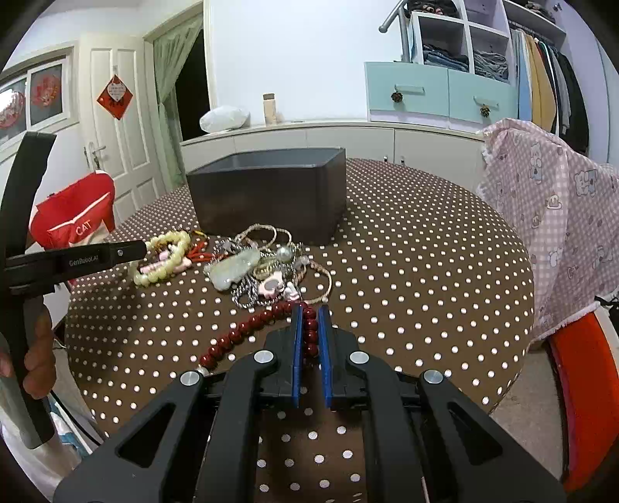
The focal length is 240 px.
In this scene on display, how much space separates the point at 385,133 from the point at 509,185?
1.802 feet

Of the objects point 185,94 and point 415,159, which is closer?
point 415,159

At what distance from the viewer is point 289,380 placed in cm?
6.4

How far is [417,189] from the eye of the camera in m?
0.31

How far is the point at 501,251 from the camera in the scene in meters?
0.17

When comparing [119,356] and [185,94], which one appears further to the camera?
[185,94]

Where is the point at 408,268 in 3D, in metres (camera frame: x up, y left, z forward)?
(-0.012, -0.074, 0.168)

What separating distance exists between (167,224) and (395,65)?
1.05 m

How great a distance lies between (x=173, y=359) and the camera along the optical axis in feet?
0.38

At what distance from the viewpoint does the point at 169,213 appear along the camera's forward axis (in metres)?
0.31

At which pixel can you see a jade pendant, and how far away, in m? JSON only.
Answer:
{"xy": [236, 267], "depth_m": 0.168}

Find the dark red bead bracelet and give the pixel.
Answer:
(267, 321)

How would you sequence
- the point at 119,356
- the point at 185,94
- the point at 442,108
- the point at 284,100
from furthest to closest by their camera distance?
1. the point at 185,94
2. the point at 284,100
3. the point at 442,108
4. the point at 119,356

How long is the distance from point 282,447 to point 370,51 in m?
1.57

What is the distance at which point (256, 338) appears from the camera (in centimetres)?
12.8

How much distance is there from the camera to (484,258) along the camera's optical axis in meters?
0.16

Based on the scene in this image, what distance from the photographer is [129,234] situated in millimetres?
268

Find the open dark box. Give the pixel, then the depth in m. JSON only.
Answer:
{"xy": [271, 194], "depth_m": 0.187}

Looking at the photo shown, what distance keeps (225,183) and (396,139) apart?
34.72 inches

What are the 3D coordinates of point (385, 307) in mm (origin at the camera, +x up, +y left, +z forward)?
(-34, -47, 140)
